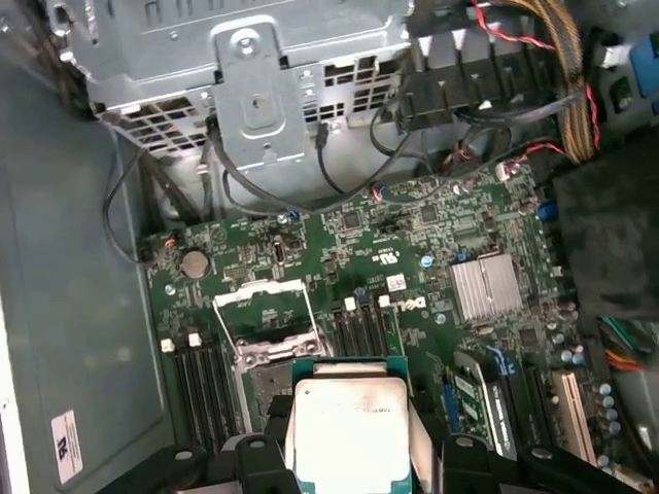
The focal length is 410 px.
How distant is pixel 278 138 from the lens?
0.234m

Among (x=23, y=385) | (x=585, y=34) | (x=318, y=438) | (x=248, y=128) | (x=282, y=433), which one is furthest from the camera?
(x=585, y=34)

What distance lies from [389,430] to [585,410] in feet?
0.747

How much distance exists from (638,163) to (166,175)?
31.1cm

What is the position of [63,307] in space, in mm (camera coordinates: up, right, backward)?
(-29, -140, -214)

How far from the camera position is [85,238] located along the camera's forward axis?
0.249 meters

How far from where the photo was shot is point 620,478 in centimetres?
28.7

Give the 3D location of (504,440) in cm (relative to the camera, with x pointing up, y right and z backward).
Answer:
(-10.7, 10.0, -23.0)

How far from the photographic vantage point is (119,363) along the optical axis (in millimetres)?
256

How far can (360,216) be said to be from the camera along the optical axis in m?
0.312

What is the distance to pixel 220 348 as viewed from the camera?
305 millimetres

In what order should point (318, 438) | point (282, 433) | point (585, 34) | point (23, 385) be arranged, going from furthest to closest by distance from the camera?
point (585, 34), point (23, 385), point (318, 438), point (282, 433)

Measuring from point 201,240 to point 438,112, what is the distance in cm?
19.2

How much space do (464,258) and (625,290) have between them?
102 mm

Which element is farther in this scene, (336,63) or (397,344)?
(397,344)

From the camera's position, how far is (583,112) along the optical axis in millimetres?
240

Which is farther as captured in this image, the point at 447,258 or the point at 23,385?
the point at 447,258

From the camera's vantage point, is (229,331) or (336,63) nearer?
(336,63)

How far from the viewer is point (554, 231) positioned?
0.300m

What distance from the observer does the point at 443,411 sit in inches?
11.85

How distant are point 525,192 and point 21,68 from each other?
336mm

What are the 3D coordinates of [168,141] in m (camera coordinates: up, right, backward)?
(0.082, -0.118, -0.302)
